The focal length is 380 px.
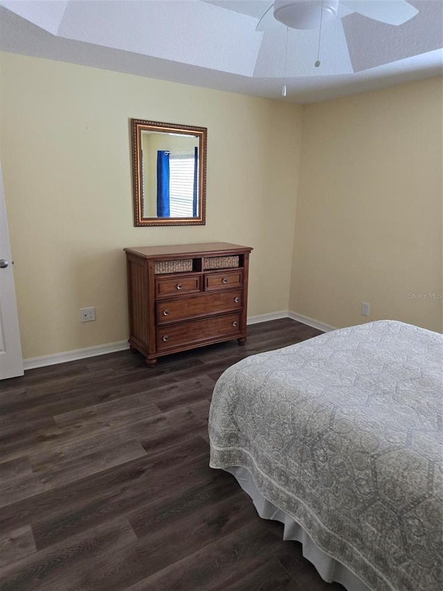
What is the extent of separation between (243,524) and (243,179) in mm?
3080

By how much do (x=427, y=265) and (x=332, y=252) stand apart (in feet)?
3.24

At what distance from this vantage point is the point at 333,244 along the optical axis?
12.7 feet

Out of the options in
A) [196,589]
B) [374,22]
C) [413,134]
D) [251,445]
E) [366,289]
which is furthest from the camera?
[366,289]

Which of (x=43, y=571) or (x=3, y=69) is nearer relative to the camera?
(x=43, y=571)

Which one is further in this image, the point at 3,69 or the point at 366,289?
the point at 366,289

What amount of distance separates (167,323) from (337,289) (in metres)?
1.84

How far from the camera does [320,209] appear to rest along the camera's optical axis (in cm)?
396

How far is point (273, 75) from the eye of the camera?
2992 millimetres

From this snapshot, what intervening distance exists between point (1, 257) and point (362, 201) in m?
3.06

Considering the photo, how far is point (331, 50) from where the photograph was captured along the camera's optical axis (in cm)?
280

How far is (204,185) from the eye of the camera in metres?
3.56

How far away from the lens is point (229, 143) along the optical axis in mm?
3646

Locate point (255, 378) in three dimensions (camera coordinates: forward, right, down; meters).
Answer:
(1.68, 0.15, 0.37)

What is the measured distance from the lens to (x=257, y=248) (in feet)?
13.5

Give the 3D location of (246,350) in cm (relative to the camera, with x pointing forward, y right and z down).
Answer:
(354, 24, 51)

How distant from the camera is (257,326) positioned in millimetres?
4199

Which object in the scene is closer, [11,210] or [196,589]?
[196,589]

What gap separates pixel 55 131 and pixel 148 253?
3.67 feet

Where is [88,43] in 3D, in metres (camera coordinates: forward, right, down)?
(2.38, -0.84, -1.59)

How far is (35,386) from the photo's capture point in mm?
2789

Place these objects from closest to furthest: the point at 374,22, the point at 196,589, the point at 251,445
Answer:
1. the point at 196,589
2. the point at 251,445
3. the point at 374,22

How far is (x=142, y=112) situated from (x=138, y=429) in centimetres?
248
